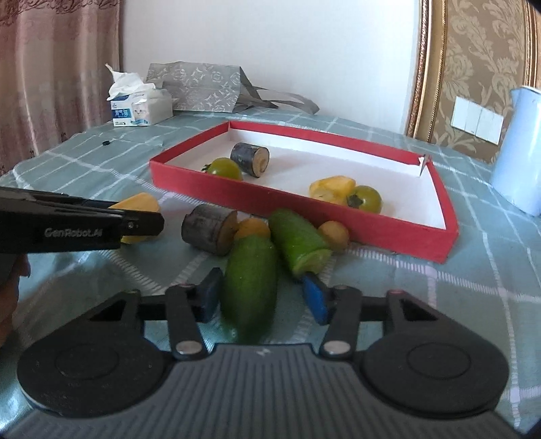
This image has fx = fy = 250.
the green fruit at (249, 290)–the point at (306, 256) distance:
4.3 cm
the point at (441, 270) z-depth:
17.9 cm
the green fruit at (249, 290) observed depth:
13.2 cm
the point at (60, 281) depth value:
14.9 cm
